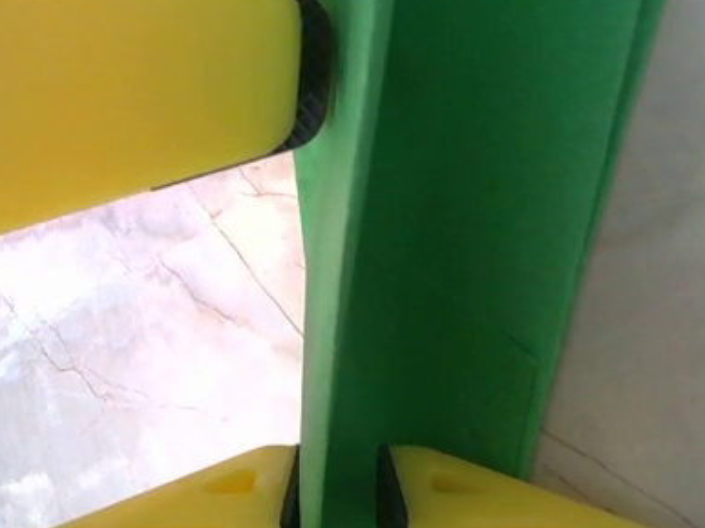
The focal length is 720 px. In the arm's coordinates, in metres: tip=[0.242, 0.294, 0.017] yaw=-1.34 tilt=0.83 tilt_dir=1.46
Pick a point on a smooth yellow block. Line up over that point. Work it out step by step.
Smooth yellow block: pixel (17, 53)
Going straight down, the gripper lands at: (342, 481)
Error right in the image ~ 0.007 m (measured in the arm's xy plane; from this camera angle, the point appears left of the landing spot)
Error up in the image ~ 0.054 m
Image right, in the arm's axes = (cos(yaw), sin(yaw)) = (cos(-1.34), sin(-1.34)) = (0.229, -0.973)
Image up, in the arm's axes = (-sin(yaw), cos(yaw)) = (0.973, 0.229)
Move = error right * image right + error up * image up = 0.007 * (0.229, -0.973) + 0.054 * (0.973, 0.229) = (0.054, 0.006) m
Goal = tip + move = (0.242, 0.294) + (0.054, 0.006) = (0.296, 0.300) m
Distance to move = sqrt(0.054**2 + 0.006**2) = 0.054 m
Lined up before moving (within 0.02 m)? 0.054 >= 0.02, so no
